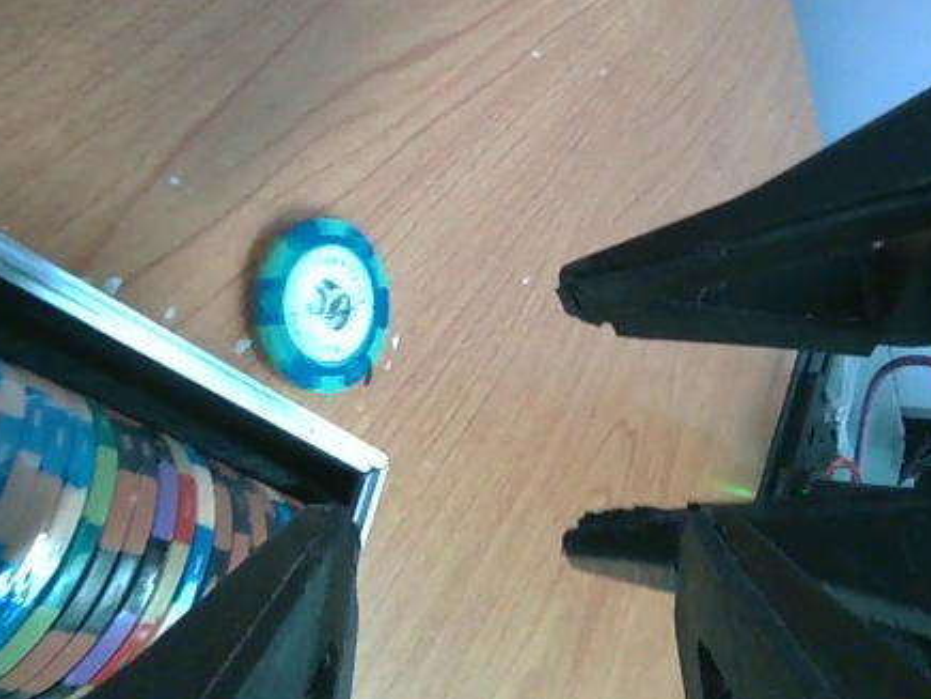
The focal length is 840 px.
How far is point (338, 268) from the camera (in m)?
0.19
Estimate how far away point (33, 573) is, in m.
0.10
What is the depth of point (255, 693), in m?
0.06
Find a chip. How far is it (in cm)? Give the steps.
Pixel: (325, 283)
Opposite edges: (323, 219), (323, 392)
Span in the image = 392 - 219 = 173 px
Real span ≈ 3.9 cm
Depth = focal length × real span / span in the image = 840 × 3.9 / 173 = 18.9 cm
